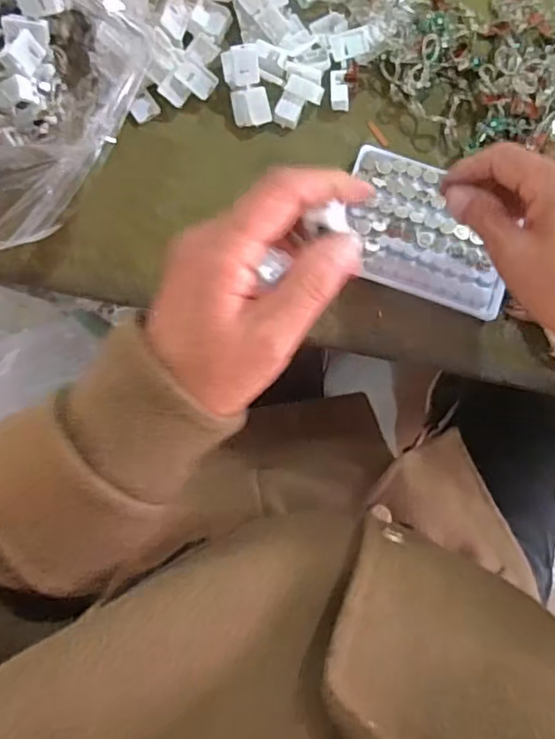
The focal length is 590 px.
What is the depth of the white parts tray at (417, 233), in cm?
42.8
